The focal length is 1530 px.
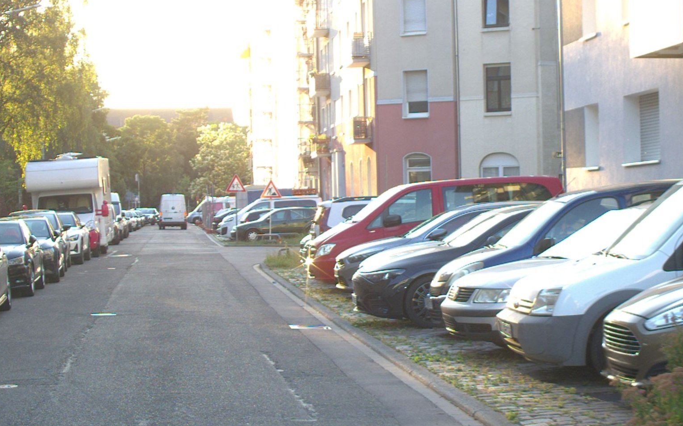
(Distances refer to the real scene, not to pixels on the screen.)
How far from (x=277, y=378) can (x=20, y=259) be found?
31.8 feet

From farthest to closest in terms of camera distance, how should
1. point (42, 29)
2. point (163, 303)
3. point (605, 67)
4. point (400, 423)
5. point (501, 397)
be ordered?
point (42, 29), point (605, 67), point (163, 303), point (501, 397), point (400, 423)

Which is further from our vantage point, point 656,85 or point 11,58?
point 11,58

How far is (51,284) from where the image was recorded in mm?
27528

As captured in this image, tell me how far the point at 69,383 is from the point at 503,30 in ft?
170

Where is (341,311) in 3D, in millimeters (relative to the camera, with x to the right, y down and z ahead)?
(4, 1470, 22964)

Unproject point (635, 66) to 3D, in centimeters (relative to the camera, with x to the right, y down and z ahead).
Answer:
(583, -290, 3042)

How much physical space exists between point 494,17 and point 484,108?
151 inches

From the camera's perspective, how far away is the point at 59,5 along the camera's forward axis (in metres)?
64.8

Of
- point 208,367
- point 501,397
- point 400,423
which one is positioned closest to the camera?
point 400,423

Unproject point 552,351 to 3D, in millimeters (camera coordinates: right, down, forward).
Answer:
(1753, 1143, 12677)

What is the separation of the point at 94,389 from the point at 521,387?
372cm

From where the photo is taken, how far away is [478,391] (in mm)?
12856

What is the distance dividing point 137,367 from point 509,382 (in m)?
3.93

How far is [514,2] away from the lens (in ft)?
211

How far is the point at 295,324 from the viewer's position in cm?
2109

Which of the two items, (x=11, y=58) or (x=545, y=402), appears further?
(x=11, y=58)

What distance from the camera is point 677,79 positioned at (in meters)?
27.8

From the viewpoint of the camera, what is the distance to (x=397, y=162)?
66239mm

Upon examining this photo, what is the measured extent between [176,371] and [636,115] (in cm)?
1758

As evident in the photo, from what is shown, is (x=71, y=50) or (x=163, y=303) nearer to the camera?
(x=163, y=303)

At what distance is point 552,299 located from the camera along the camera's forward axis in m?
12.8

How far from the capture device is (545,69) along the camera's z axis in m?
63.5
